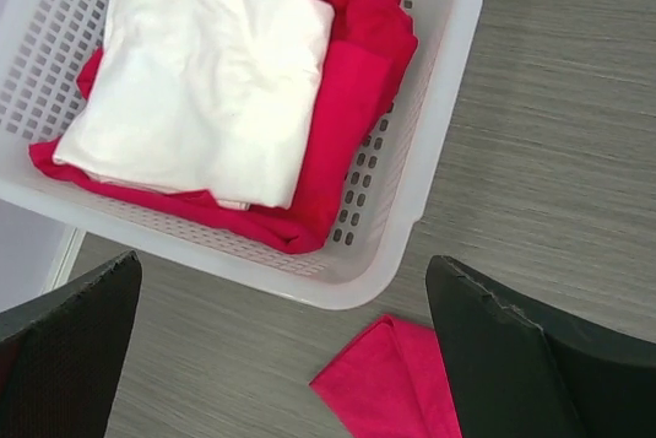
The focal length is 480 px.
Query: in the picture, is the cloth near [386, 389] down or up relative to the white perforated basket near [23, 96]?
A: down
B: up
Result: A
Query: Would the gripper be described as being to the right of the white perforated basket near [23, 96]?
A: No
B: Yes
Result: B
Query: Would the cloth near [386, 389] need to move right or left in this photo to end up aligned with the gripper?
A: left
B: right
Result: A
